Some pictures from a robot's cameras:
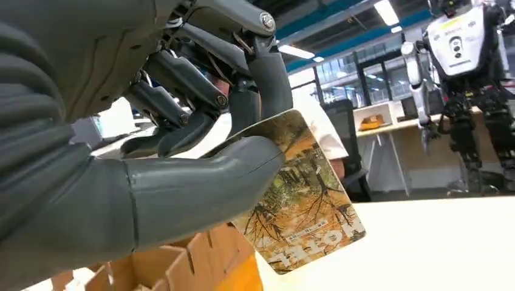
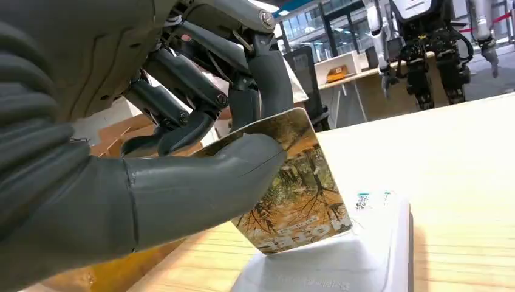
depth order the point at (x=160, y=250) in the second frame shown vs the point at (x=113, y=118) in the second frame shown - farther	The point at (x=113, y=118) in the second frame shown
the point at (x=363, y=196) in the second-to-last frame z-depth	1.108 meters
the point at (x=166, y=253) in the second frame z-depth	0.259 meters
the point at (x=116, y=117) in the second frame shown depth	0.763 meters
